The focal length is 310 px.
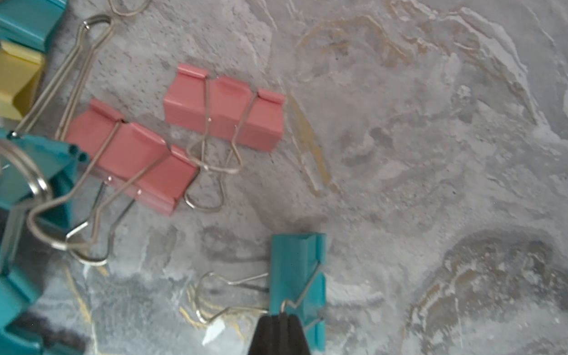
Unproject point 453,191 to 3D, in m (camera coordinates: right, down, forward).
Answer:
(0.098, 0.007, 0.178)

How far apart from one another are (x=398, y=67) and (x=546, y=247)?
0.142 metres

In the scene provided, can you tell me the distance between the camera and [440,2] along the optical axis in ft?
0.569

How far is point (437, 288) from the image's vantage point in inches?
6.95

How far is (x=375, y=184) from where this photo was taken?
0.544ft

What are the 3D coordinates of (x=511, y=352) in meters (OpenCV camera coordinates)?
(0.136, 0.097, 0.189)

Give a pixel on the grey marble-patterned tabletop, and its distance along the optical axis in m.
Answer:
(452, 101), 0.177 m

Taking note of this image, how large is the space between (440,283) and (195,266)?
13.5 centimetres

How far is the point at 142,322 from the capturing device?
140mm

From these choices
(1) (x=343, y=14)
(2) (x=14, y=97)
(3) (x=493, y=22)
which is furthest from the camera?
(3) (x=493, y=22)

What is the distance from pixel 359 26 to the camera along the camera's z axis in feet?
0.531

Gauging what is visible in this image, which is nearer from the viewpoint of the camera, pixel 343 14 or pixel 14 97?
pixel 14 97

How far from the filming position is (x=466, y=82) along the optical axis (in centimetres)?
17.9

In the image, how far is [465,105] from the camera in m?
0.179

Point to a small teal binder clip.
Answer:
[298,280]

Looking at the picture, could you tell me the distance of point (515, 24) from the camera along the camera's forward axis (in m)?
0.186

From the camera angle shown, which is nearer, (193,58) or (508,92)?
(193,58)

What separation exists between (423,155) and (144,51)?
154 millimetres

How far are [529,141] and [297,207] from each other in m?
0.155
